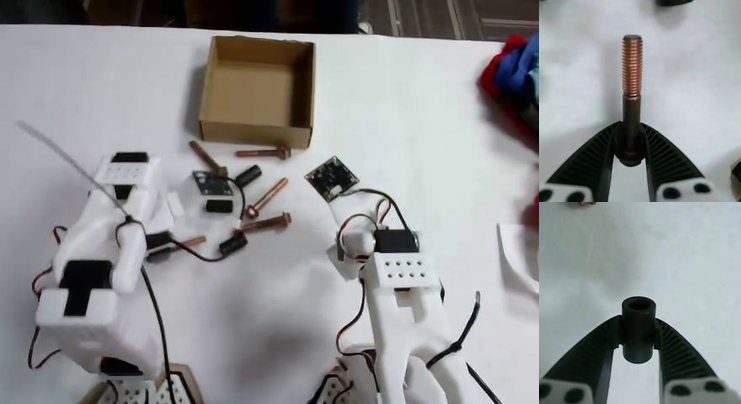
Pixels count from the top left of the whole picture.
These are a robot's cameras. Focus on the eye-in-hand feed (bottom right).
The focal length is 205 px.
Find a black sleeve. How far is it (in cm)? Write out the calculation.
Position in the image: (639, 338)
Opposite edges: (640, 363), (641, 296)
Apparent size = √((641 - 640)² + (363 - 296)²) = 67 px
Actual size ≈ 4.1 cm
Depth = focal length · actual size / apparent size = 205 · 4.1 / 67 = 12.5 cm
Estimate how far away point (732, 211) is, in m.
0.157
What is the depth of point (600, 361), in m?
0.089
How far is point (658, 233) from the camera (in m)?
0.152
